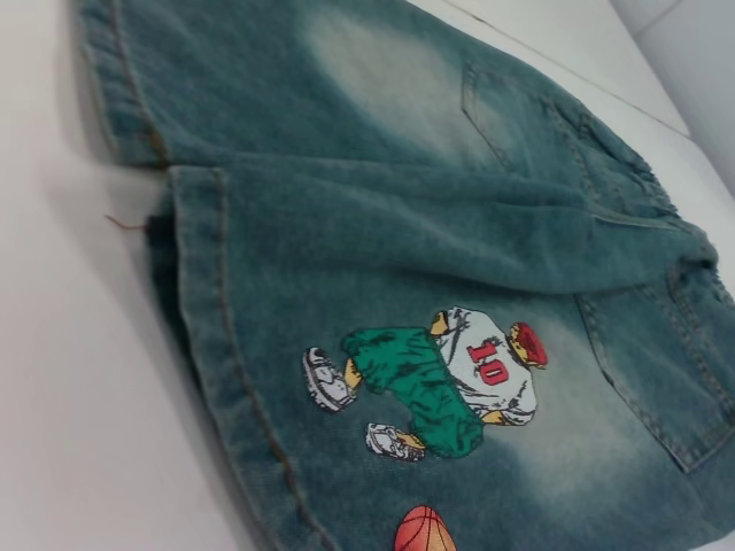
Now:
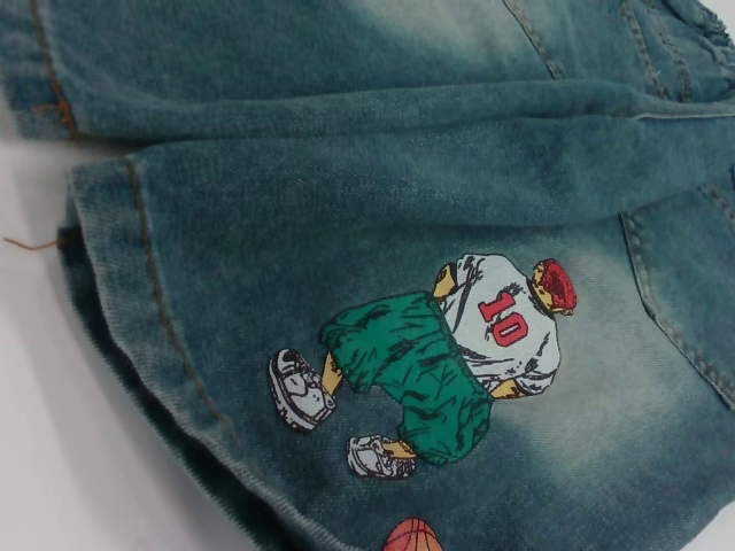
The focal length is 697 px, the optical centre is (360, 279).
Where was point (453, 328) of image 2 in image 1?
[447, 362]
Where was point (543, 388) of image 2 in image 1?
[525, 422]
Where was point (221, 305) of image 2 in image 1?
[268, 304]
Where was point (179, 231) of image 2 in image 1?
[242, 237]
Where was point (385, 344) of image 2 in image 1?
[394, 362]
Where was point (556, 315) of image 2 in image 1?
[531, 367]
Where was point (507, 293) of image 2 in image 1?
[489, 343]
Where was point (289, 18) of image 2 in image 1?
[313, 111]
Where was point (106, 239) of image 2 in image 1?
[192, 229]
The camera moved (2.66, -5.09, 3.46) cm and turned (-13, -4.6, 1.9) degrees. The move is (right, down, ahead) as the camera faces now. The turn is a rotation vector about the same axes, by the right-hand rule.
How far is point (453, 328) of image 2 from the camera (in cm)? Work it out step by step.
Match in image 1: (447, 362)
Lens distortion: small
Without the rotation = (447, 362) rotated by (13, 4.6, -1.9) degrees = (505, 199)
Shift in y = 199 - 328 = -129 px
Pixels from centre = 199 - 279 = -80 px
Depth = (focal length * move down - pixels from centre * move ahead) / shift = (697 * (-5.09) - (-80) * 3.46) / (-129) = (-3547.73 - (-276.8)) / (-129) = -3270.93 / (-129) = 25.4 cm
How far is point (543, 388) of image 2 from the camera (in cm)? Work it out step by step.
Match in image 1: (525, 422)
Lens distortion: small
Without the rotation = (525, 422) rotated by (13, 4.6, -1.9) degrees = (584, 257)
Shift in y = 257 - 388 = -131 px
Pixels from centre = 257 - 279 = -22 px
Depth = (focal length * move down - pixels from centre * move ahead) / shift = (697 * (-5.09) - (-22) * 3.46) / (-131) = (-3547.73 - (-76.12)) / (-131) = -3471.61 / (-131) = 26.5 cm
